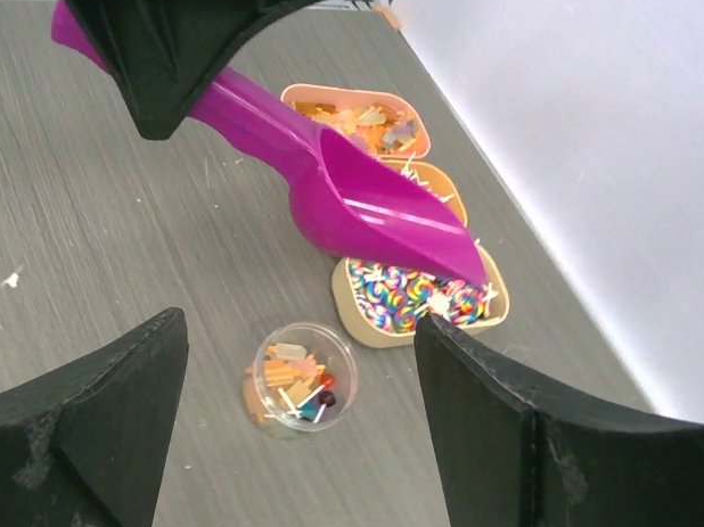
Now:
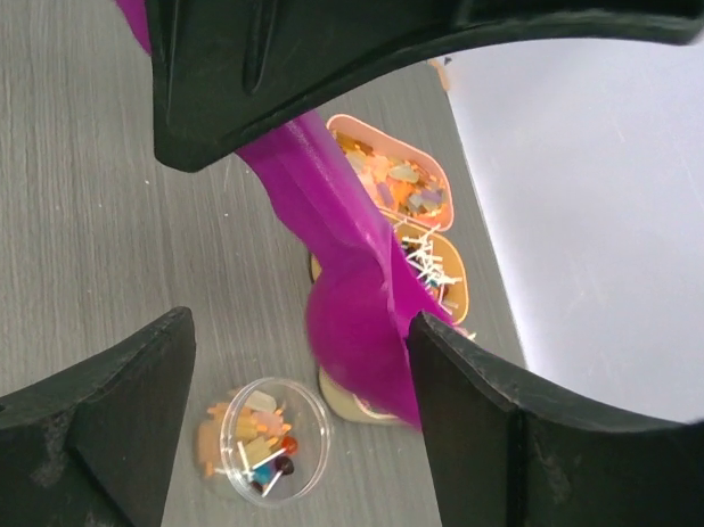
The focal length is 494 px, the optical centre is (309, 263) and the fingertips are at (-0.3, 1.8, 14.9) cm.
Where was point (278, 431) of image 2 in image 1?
[313, 372]
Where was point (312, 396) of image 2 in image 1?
[332, 333]
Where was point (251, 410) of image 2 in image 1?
[284, 361]
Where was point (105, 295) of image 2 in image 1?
[131, 301]
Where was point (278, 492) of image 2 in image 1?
[326, 418]
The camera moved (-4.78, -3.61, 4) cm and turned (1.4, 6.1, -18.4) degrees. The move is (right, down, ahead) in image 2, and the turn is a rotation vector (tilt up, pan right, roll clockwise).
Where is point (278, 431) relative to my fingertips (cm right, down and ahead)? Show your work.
Match in image 1: (313, 372)
Lens distortion: small
Corrected for the turn = (313, 372) rotated by (-1.4, -6.1, 18.4) degrees = (224, 373)
Disparity in y = 373 - 431 = -58 px
Pixels from centre = 373 - 263 = 110 px
Depth = (focal length * move down - pixels from centre * move ahead) / disparity = (494 * (-3.61) - 110 * 4) / (-58) = (-1783.34 - 440) / (-58) = -2223.34 / (-58) = 38.3 cm
Right of the camera = (x - centre x) * depth / focal length = (278 - 309) * 38.3 / 494 = -2.4 cm
Down from the camera = (y - centre y) * depth / focal length = (431 - 263) * 38.3 / 494 = 13.0 cm
From the fingertips = (right, down, depth) - fingertips = (-2.4, 13.0, 38.3) - (-0.3, 1.8, 14.9) = (-2.1, 11.2, 23.4) cm
Would the fingertips close on that exact spot? no
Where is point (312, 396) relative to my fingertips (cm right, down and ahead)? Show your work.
Match in image 1: (332, 333)
Lens distortion: small
Corrected for the turn = (332, 333) rotated by (-1.4, -6.1, 18.4) degrees = (255, 341)
Disparity in x = 255 - 312 = -57 px
Pixels from centre = 255 - 309 = -54 px
Depth = (focal length * move right - pixels from centre * move ahead) / disparity = (494 * (-4.78) - (-54) * 4) / (-57) = (-2361.32 - (-216)) / (-57) = -2145.32 / (-57) = 37.6 cm
Right of the camera = (x - centre x) * depth / focal length = (312 - 309) * 37.6 / 494 = 0.2 cm
Down from the camera = (y - centre y) * depth / focal length = (396 - 263) * 37.6 / 494 = 10.1 cm
From the fingertips = (right, down, depth) - fingertips = (0.2, 10.1, 37.6) - (-0.3, 1.8, 14.9) = (0.5, 8.3, 22.7) cm
Would the fingertips close on that exact spot? no
